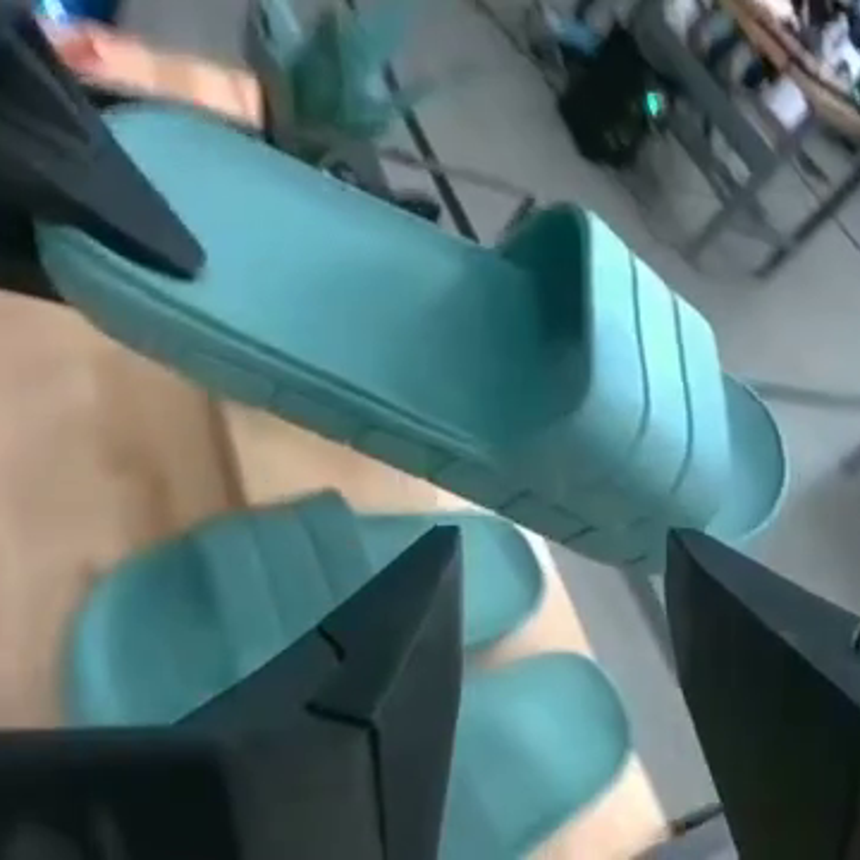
Query: If the hand keeps moving straight where it points, how far until the fingertips are level with the slide seen at [505, 366]? No need to be exact.
Result: approx. 124 millimetres
Query: The slide seen at [505, 366] sideways from the fingers: how far? No need to be exact.
Result: left 12 millimetres
